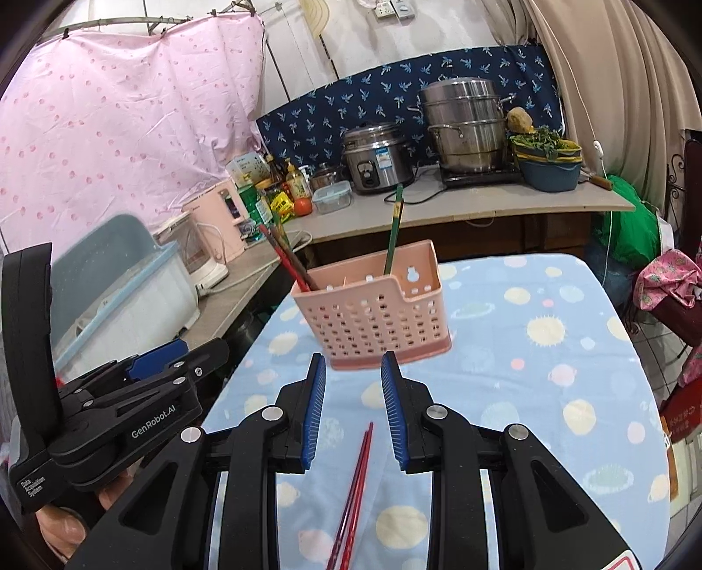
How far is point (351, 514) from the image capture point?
22.3cm

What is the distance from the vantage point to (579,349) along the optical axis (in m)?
0.270

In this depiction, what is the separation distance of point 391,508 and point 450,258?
761mm

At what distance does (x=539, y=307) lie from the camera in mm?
361

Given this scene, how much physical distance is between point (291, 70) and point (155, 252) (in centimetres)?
116.5

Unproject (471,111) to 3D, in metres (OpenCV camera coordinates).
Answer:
(0.365, -0.562, 0.636)

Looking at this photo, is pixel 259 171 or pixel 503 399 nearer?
pixel 503 399

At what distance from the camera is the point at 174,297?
0.483 metres

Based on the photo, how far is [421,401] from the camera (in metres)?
0.085

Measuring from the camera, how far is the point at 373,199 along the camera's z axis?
0.954 metres

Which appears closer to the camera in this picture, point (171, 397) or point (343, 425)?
point (171, 397)

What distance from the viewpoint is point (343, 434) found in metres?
0.314

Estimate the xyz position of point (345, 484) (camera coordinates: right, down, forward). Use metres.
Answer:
(-0.008, 0.216, 0.255)

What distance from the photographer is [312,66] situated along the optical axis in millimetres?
993

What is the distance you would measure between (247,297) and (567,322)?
622 millimetres

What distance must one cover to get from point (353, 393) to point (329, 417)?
4.9 centimetres

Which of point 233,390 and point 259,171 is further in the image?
point 259,171

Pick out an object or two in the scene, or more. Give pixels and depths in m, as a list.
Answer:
- blue planet-print cloth (549,373): 0.269 m
- pink perforated utensil basket (373,314): 0.334 m
